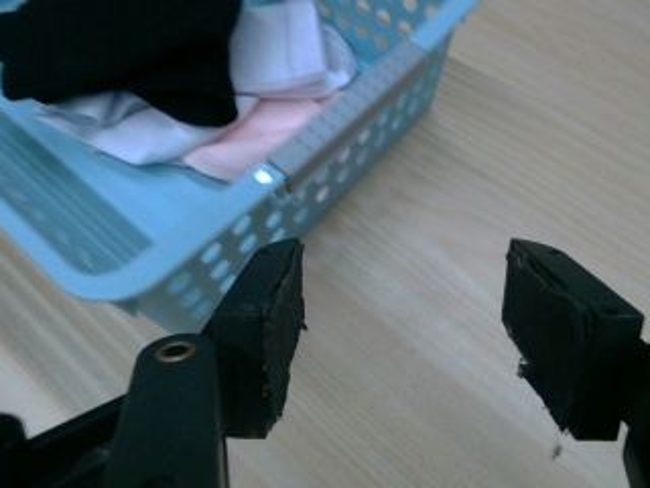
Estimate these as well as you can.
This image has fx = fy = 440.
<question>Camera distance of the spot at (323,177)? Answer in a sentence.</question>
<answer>From the viewpoint of this photo, the spot at (323,177) is 19.9cm away.</answer>
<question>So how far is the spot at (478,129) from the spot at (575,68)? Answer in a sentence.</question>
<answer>In the real scene, the spot at (478,129) and the spot at (575,68) are separated by 9.3cm, point to point.</answer>
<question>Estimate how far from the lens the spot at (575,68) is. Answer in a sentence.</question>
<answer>The distance between the lens and the spot at (575,68) is 27.9cm.</answer>
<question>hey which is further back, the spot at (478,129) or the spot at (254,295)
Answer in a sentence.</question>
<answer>Measured from the camera, the farther of the spot at (478,129) and the spot at (254,295) is the spot at (478,129).</answer>
